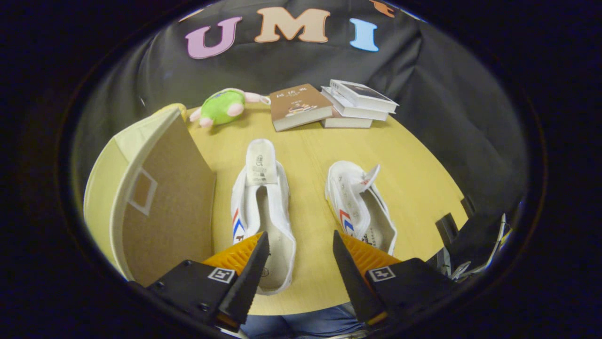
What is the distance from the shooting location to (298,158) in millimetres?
337

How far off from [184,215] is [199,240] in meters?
0.050

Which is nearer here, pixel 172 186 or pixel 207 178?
pixel 172 186

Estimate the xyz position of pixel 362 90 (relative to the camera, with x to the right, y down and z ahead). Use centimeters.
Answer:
(22.1, -37.1, 47.0)

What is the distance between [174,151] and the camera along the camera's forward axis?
5.52 inches

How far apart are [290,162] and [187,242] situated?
260 millimetres

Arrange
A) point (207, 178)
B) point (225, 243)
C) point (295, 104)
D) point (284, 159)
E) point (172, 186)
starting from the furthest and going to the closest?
point (295, 104), point (284, 159), point (207, 178), point (225, 243), point (172, 186)

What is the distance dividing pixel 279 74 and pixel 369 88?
458 mm

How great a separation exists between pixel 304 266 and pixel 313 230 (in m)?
0.070

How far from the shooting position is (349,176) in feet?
0.752

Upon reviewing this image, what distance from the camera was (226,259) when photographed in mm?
87

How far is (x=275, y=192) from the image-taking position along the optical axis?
0.196 metres

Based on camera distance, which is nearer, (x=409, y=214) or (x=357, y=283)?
(x=357, y=283)

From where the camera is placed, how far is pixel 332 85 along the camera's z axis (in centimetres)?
54.8

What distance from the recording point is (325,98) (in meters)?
0.404

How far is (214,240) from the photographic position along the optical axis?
204 millimetres

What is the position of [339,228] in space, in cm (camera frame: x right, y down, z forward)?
(5.9, 10.2, 24.1)

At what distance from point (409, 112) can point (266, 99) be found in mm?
968

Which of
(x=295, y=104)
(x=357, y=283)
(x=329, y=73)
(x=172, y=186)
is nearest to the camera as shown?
(x=357, y=283)

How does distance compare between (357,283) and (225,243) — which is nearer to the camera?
(357,283)

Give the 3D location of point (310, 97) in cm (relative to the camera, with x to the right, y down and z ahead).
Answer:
(1.9, -28.2, 42.8)

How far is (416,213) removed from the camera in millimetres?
260

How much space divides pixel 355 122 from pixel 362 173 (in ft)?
0.854
